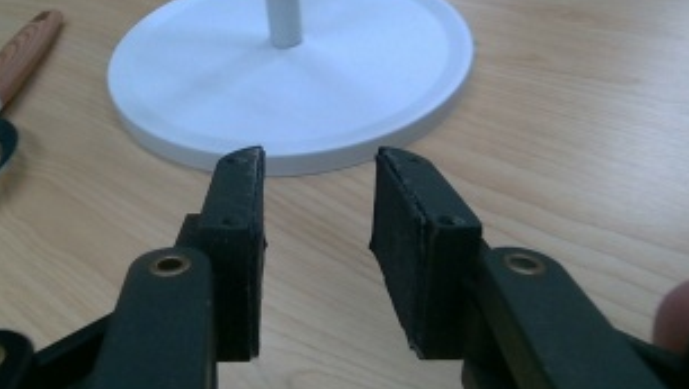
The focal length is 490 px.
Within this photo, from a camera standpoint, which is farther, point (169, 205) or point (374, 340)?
point (169, 205)

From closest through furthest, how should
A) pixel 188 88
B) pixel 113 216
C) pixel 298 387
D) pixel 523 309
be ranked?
pixel 523 309, pixel 298 387, pixel 113 216, pixel 188 88

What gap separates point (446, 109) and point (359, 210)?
0.075m

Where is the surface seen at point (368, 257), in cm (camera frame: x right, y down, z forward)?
(0.8, 2.4, 18.7)

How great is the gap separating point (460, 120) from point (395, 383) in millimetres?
136

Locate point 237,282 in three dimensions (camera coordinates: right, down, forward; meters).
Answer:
(-0.017, 0.014, 0.077)

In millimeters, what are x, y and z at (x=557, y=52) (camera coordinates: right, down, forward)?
(119, -80, 286)

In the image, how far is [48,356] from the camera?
0.061m

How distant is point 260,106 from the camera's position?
0.238 m

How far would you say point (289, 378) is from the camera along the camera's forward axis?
15.5 cm

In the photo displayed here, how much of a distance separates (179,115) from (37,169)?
7.3 cm

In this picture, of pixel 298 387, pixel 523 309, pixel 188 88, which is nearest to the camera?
pixel 523 309

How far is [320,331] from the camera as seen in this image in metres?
0.166

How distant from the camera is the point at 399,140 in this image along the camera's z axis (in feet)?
0.745

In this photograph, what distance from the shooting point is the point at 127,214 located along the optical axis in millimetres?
202

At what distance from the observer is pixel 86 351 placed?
0.064m

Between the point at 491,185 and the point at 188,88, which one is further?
the point at 188,88

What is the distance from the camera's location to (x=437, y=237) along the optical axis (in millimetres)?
78

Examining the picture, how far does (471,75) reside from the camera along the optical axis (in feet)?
0.893

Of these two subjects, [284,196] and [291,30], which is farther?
[291,30]

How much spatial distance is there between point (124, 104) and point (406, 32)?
0.162m

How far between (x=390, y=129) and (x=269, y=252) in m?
0.080

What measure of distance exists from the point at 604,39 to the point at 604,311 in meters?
0.189
